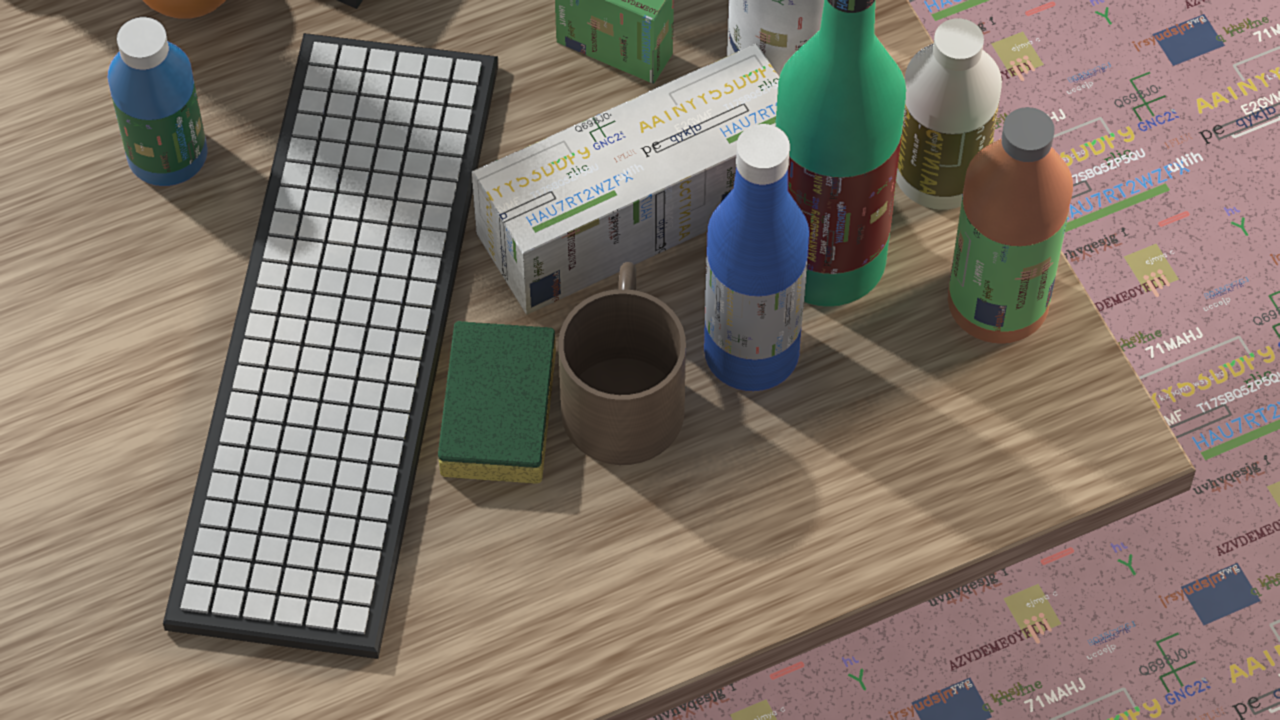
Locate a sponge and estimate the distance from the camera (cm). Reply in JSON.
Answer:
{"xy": [497, 402], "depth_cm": 206.5}

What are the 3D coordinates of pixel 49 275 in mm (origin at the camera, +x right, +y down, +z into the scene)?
(-375, -54, 2143)

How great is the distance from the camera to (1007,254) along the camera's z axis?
202.6cm

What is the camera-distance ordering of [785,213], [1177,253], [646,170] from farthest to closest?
[1177,253] → [646,170] → [785,213]

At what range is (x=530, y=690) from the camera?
2.00 metres

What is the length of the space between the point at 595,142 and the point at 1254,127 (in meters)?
1.19

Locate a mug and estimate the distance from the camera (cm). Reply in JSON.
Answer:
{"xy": [622, 374], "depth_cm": 210.2}

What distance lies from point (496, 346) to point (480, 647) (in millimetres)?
194

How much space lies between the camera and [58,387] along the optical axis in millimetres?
2102

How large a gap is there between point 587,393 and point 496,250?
0.16m

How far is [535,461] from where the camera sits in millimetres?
2045

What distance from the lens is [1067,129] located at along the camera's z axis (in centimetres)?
313.1

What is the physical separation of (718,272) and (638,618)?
0.21 meters

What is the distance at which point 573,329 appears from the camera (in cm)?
204.5

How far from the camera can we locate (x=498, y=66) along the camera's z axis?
2.22 metres

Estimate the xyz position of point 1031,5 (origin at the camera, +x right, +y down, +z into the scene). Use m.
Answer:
(0.372, -0.337, 3.201)

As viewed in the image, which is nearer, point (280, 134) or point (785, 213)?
point (785, 213)

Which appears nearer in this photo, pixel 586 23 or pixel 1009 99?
pixel 586 23

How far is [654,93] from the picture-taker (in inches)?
83.55
